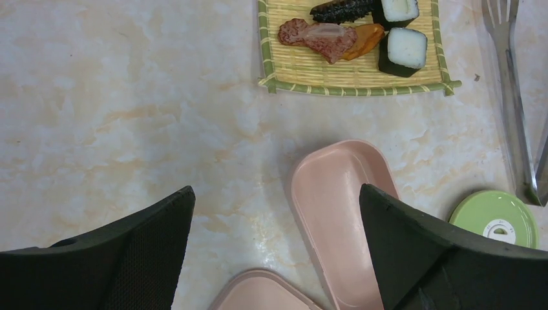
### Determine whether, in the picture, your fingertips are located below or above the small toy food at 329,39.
The fingertips appear below the small toy food at 329,39 in the picture.

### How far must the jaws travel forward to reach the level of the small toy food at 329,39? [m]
I'd say 0.193 m.

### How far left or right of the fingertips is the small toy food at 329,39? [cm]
5.2 cm to the right, approximately.

